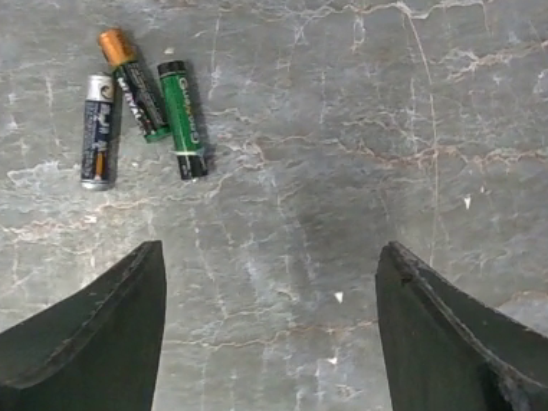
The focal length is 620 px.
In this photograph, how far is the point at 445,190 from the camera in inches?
8.79

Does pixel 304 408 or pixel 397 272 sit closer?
pixel 397 272

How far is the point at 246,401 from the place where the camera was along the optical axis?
0.234 m

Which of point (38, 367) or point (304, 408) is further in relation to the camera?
point (304, 408)

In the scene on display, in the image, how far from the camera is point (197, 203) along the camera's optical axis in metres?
0.230

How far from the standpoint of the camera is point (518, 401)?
63 millimetres

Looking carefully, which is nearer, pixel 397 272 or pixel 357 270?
pixel 397 272

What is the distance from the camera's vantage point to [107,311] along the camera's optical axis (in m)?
0.099

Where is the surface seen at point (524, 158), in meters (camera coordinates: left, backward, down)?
(-0.089, -0.220, -0.017)

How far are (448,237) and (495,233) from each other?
1.7cm

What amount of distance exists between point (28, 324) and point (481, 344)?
6.7 centimetres

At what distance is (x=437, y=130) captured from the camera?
0.222m

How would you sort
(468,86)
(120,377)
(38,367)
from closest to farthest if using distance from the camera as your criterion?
(38,367) < (120,377) < (468,86)

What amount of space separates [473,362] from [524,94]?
6.47 inches

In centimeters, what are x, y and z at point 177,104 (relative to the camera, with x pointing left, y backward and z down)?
(3.4, -21.9, -3.6)

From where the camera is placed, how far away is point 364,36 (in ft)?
0.726

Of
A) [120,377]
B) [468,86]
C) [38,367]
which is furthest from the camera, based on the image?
[468,86]

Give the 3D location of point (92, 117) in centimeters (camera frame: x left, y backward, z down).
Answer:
(6.5, -22.1, -3.2)

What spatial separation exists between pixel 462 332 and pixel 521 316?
0.150 m

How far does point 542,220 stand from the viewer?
222 mm

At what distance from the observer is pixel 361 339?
22.9 cm

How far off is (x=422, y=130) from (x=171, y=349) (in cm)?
12.3

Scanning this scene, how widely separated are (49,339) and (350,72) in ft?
0.530
